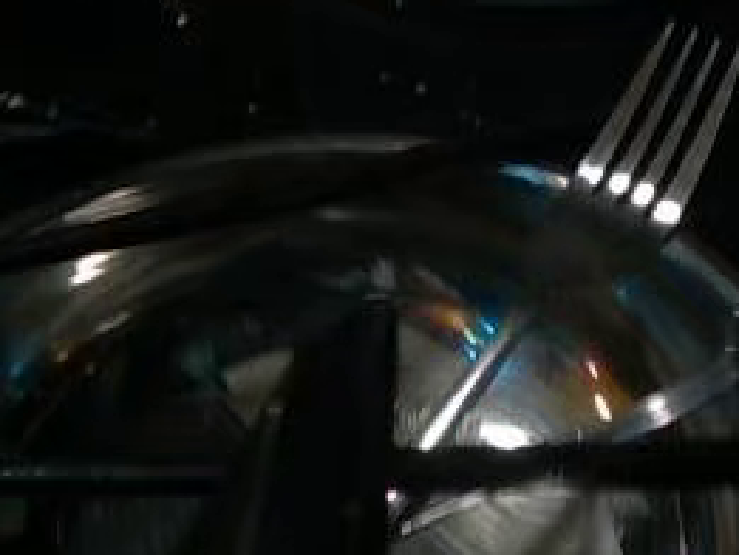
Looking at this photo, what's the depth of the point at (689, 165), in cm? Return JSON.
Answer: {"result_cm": 21.6}
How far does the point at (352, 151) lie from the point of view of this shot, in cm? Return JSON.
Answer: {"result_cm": 24.4}
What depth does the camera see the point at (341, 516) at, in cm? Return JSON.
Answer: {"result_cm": 8.2}
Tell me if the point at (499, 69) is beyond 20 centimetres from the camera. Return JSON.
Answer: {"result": true}
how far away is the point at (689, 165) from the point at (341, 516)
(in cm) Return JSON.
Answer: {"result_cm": 15.4}
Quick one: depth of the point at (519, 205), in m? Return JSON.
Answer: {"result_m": 0.228}
